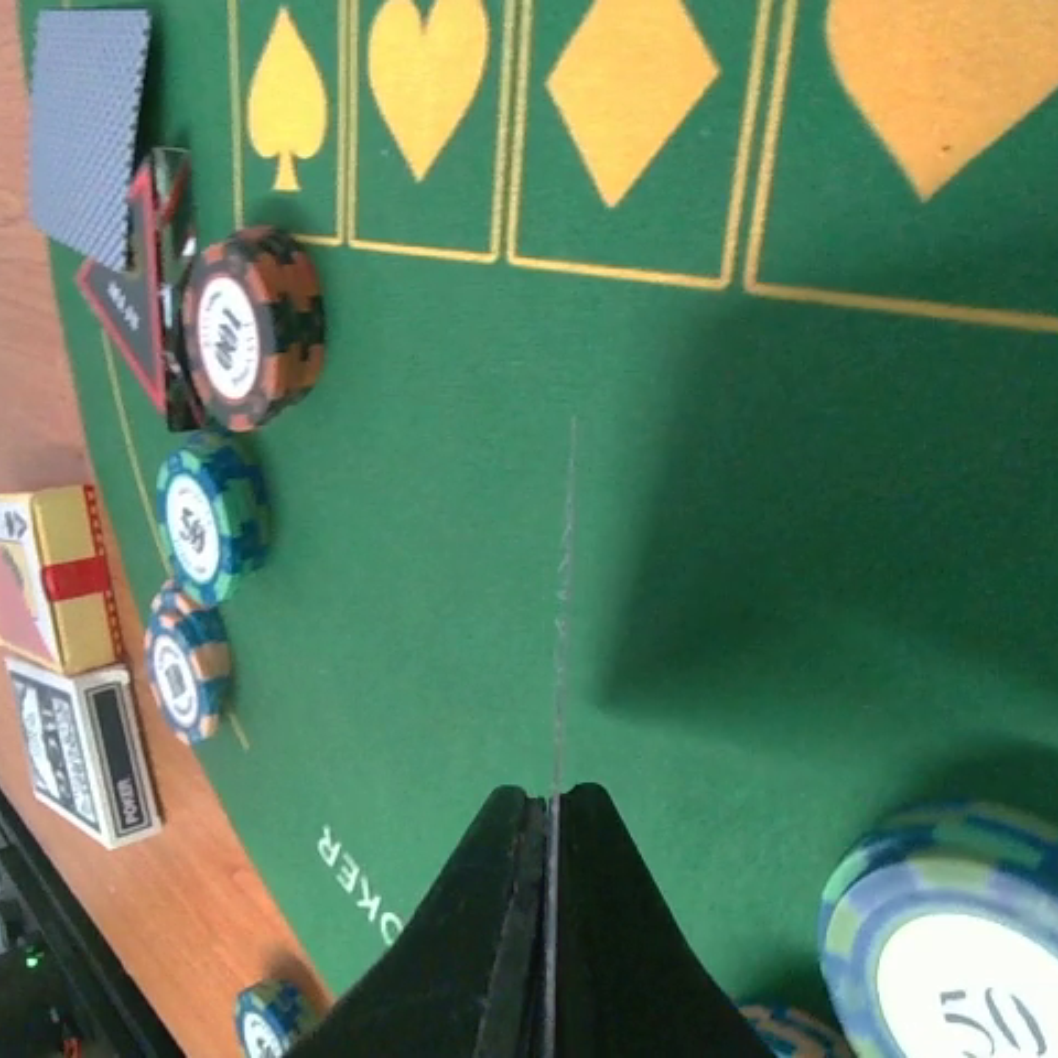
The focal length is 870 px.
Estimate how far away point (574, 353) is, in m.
0.138
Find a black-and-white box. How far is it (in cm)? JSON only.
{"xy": [91, 776], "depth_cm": 30.3}
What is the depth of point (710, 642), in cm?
13.0
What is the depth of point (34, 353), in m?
0.321
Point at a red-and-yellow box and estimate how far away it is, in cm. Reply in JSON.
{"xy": [42, 556], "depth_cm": 29.5}
